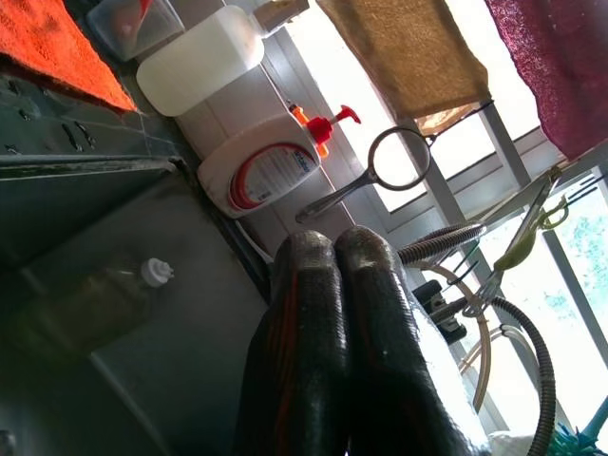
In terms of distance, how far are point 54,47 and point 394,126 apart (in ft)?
1.21

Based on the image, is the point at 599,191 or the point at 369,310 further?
the point at 599,191

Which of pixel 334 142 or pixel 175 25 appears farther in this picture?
pixel 334 142

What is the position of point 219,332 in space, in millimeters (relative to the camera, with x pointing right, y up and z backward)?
(-105, -127, -448)

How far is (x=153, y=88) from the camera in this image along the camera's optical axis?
420mm

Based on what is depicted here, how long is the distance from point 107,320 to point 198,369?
0.424ft

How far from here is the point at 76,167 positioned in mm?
229

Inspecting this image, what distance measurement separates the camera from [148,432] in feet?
1.51

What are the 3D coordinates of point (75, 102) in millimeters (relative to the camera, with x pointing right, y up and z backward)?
(-166, 89, -266)

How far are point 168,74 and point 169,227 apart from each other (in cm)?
17.1

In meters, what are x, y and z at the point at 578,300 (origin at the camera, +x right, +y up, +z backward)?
(0.430, -0.117, -0.592)

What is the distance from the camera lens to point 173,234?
426 millimetres

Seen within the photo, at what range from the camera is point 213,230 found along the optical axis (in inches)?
16.88

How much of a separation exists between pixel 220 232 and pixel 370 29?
12.09 inches

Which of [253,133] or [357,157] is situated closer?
[253,133]

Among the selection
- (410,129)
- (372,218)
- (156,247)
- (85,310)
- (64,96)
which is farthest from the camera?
(372,218)

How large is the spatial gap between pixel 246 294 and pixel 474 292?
280mm

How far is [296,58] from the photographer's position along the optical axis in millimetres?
545

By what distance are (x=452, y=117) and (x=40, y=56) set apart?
17.42 inches

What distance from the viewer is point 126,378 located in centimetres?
45.4

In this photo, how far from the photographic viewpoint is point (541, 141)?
538mm

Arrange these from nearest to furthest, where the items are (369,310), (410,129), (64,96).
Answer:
(369,310) → (64,96) → (410,129)

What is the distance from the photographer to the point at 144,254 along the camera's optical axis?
42.6 centimetres
